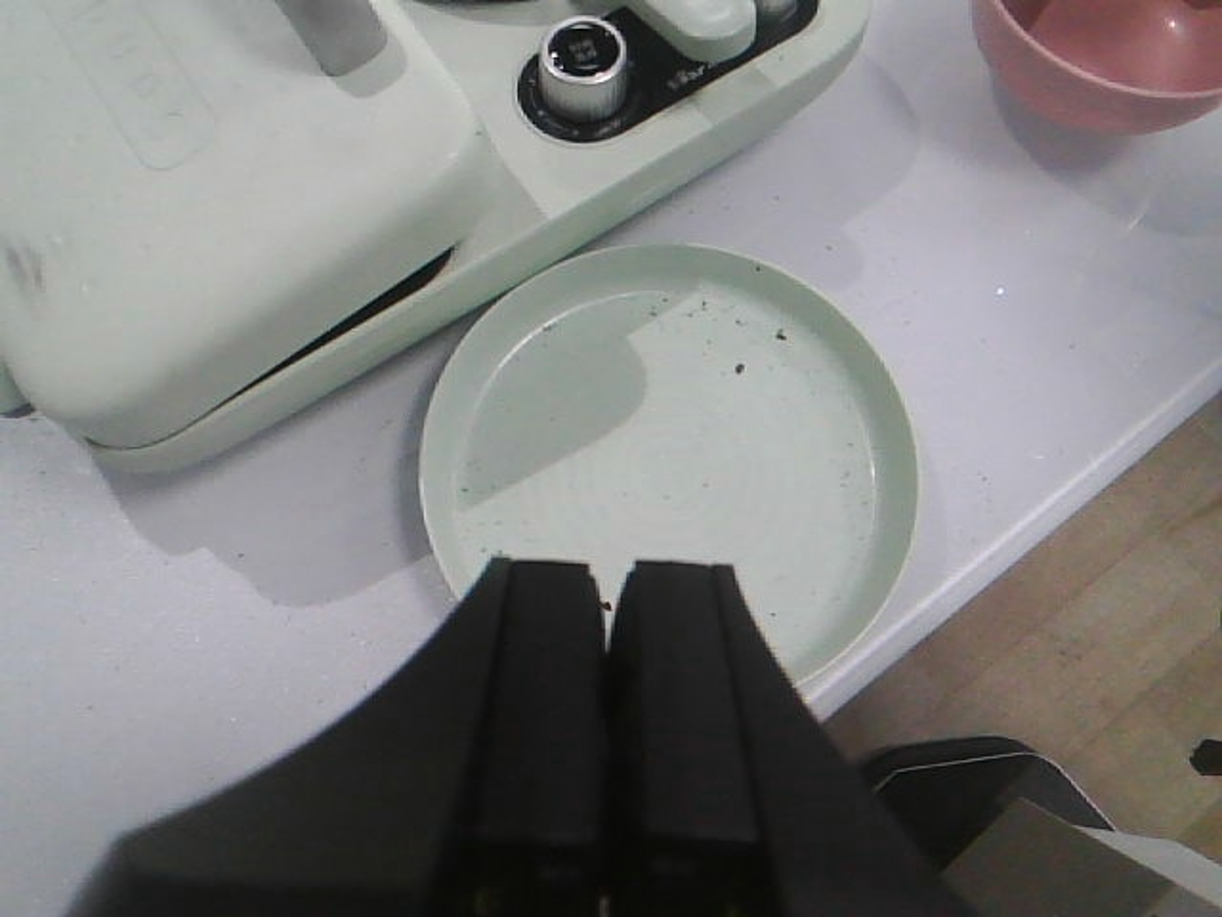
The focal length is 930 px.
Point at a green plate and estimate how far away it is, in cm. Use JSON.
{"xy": [659, 402], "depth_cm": 37.1}
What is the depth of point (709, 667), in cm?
9.2
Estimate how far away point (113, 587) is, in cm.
34.7
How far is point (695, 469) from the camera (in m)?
0.361
